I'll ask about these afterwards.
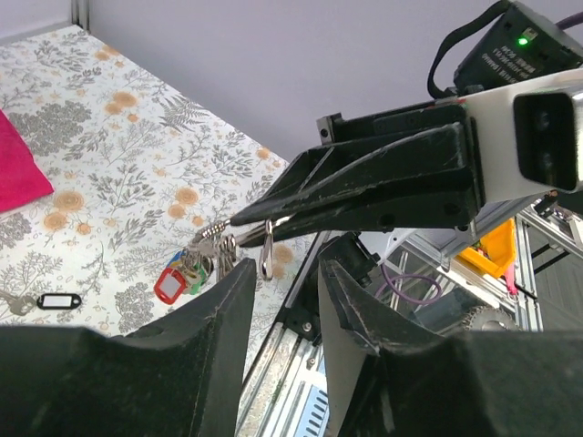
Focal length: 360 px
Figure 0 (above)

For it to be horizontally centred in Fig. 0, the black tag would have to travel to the right.
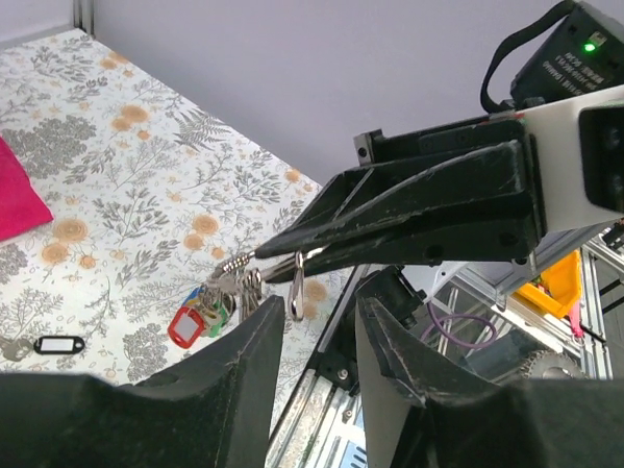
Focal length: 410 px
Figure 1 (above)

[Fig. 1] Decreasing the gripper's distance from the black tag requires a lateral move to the left.
